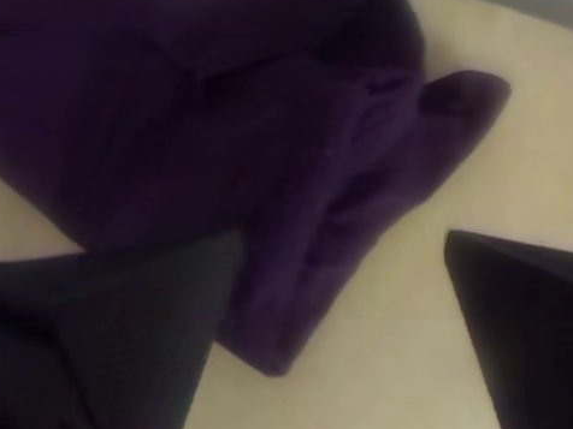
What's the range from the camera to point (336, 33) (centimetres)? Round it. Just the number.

25

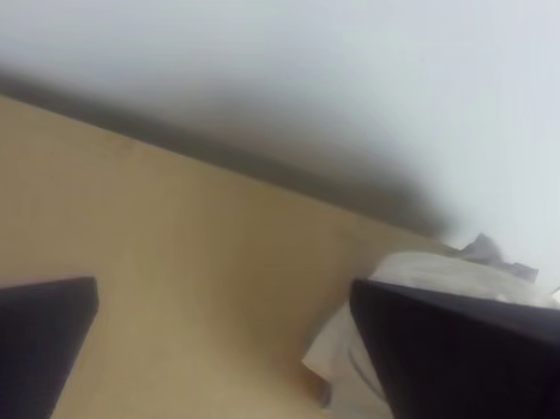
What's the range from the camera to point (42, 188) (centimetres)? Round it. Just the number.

42

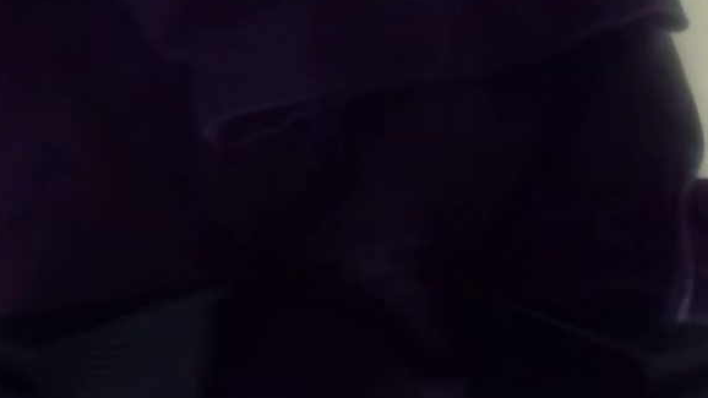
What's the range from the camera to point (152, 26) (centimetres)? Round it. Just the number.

10

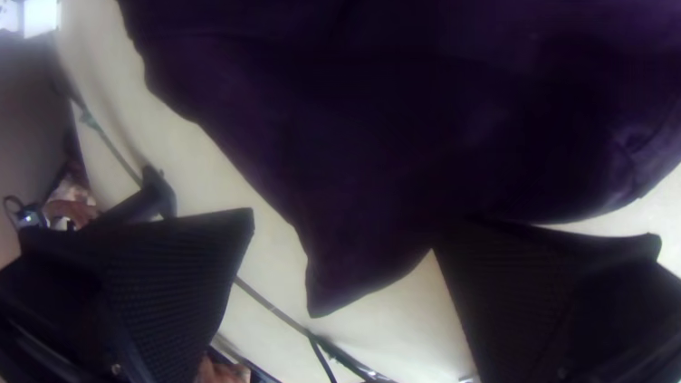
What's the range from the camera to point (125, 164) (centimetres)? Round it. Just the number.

27

